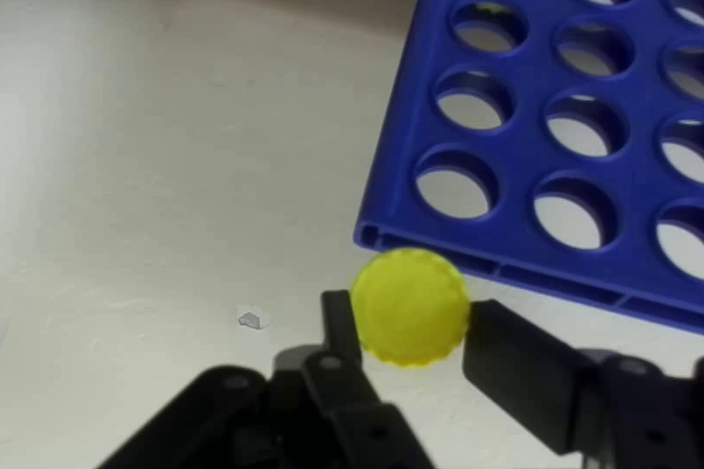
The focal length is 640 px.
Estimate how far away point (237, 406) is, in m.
0.109
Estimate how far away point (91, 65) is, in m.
0.426
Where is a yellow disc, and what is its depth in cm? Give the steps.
Position in the image: (412, 302)
Endpoints: (399, 248), (423, 363)
Size in the image = sqrt((423 - 399)^2 + (363 - 248)^2) = 117 px
Real size: about 3.0 cm
Depth = focal length * real size / size in the image = 640 * 3.0 / 117 = 16.4 cm
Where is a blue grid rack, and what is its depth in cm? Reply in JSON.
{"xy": [670, 41], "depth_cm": 21.5}
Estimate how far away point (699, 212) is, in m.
0.189
